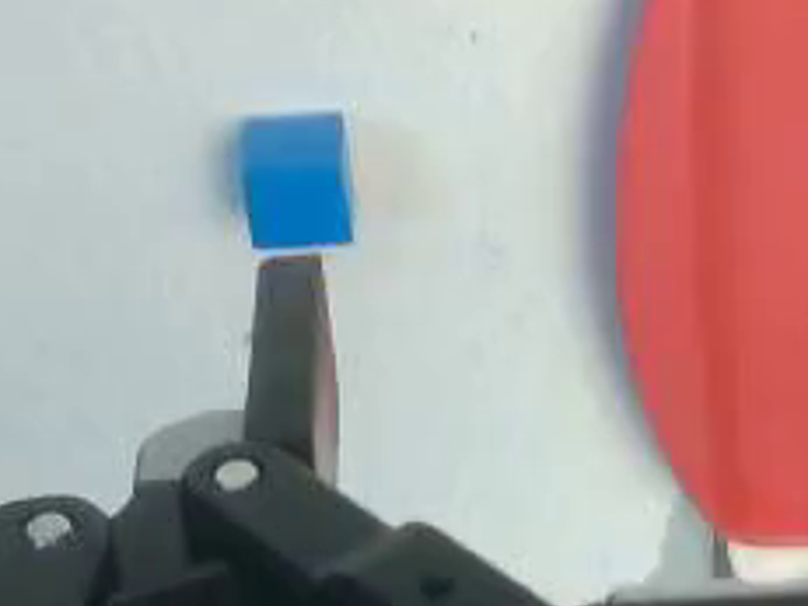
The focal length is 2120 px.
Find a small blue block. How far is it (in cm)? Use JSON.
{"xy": [295, 152], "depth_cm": 60.1}
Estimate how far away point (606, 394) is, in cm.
69.0
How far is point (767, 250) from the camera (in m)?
0.65
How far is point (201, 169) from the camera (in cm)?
62.9
